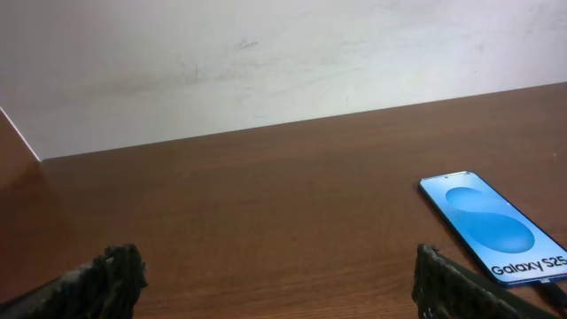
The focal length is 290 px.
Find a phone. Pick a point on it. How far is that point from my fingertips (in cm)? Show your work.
Where the fingertips would meet: at (281, 261), depth ≈ 9.5 cm
Phone: at (520, 257), depth ≈ 26.1 cm
Forward = object depth - fingertip depth = 26.1 - 9.5 = 16.6 cm
Right of the fingertips ≈ 21.8 cm
Down from the fingertips ≈ 5.5 cm
Distance = sqrt(forward^2 + right^2 + down^2) = sqrt(16.6^2 + 21.8^2 + 5.5^2) = 27.9 cm
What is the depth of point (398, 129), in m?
0.525
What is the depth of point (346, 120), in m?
0.592
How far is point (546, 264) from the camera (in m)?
0.251
